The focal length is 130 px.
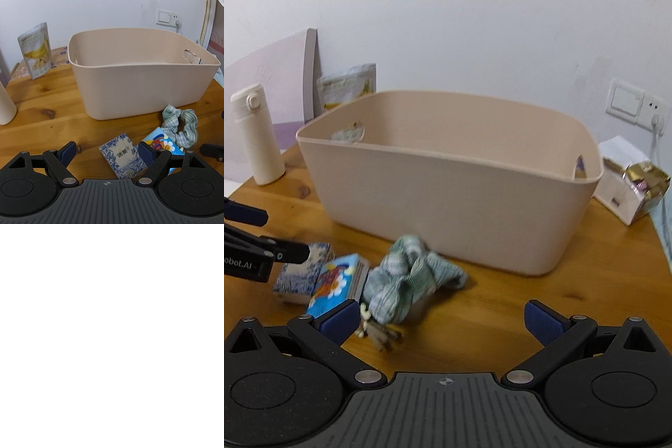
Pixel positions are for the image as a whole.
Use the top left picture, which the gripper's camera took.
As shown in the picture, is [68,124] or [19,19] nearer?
[68,124]

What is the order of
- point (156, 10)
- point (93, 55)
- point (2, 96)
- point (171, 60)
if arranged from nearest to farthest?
point (2, 96), point (93, 55), point (171, 60), point (156, 10)

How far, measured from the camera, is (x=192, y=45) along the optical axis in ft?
0.831

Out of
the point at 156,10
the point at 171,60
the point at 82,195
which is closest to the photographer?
the point at 82,195

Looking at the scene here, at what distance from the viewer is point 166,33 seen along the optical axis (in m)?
0.297

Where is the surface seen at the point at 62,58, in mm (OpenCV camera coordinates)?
(-178, -197, 418)

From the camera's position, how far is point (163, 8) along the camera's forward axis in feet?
1.492

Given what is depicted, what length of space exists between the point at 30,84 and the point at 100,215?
389 millimetres

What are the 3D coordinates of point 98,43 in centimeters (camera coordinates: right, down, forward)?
(-3.2, -17.3, 29.0)

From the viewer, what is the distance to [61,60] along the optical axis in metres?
0.408

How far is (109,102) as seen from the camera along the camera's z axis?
0.187 metres

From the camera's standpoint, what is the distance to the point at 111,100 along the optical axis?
0.608 ft

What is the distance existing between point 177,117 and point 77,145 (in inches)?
7.14

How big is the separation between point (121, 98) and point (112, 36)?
0.657 feet

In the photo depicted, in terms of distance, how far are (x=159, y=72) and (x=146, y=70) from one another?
0.022 metres

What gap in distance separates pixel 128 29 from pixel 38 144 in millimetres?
331

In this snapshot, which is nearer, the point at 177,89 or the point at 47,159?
the point at 47,159

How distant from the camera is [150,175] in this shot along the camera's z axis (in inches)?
2.56

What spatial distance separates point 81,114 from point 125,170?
13.8cm

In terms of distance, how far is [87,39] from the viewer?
0.273 metres

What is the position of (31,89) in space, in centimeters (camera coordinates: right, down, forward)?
(-22.4, -6.3, 30.5)

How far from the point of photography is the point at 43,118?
0.240 metres

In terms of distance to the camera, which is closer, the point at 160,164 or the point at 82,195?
the point at 82,195
